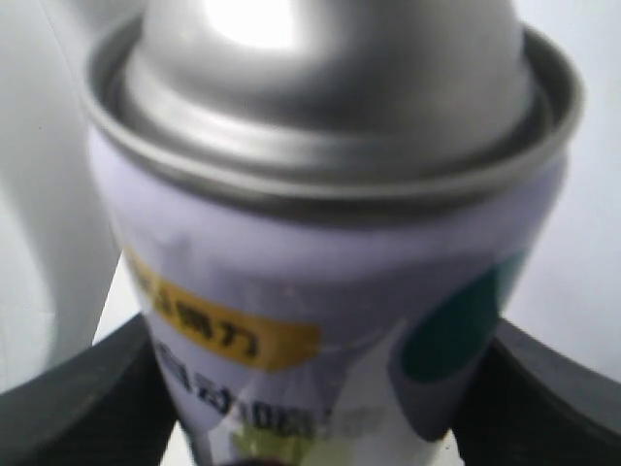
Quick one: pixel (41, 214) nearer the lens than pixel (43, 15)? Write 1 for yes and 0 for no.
0
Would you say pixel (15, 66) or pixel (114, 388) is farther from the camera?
Pixel (15, 66).
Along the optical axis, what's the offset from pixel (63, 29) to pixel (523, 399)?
Around -50.8 centimetres.
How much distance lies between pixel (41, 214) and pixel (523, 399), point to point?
Around 76.1 centimetres.
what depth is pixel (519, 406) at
Around 7.9 centimetres.
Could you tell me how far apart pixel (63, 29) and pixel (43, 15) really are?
Around 2.5 centimetres.
